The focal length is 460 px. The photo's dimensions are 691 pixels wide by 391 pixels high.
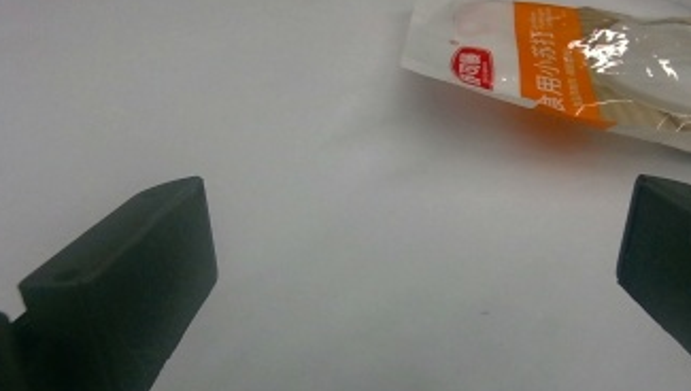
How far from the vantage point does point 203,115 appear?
0.27 meters

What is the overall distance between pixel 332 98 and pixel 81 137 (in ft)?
0.46

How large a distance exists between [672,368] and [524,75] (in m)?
0.15

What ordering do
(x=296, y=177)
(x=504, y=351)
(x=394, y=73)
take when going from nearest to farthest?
(x=504, y=351) → (x=296, y=177) → (x=394, y=73)

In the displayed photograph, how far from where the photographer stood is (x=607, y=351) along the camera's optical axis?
0.15m

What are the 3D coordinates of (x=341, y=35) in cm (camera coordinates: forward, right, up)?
(35.4, -0.3, 12.2)

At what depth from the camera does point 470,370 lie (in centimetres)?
15.0

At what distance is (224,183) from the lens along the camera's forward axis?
227 mm

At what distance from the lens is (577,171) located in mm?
228

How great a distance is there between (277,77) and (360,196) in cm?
12.8

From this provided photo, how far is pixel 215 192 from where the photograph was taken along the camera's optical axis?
0.729 ft

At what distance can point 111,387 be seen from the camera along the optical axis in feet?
0.22

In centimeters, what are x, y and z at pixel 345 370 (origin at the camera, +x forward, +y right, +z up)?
(15.2, 0.0, -5.9)

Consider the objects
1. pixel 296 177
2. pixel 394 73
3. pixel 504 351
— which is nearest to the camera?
pixel 504 351

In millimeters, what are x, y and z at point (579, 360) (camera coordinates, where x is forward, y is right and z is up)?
(151, 81, -57)

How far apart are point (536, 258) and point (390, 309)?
2.66 inches

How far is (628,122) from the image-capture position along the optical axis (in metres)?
0.22

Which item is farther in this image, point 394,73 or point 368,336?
point 394,73

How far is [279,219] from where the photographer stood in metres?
0.21

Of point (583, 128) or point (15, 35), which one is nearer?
point (583, 128)

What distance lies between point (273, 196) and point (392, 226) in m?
0.06

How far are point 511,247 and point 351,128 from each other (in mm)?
113
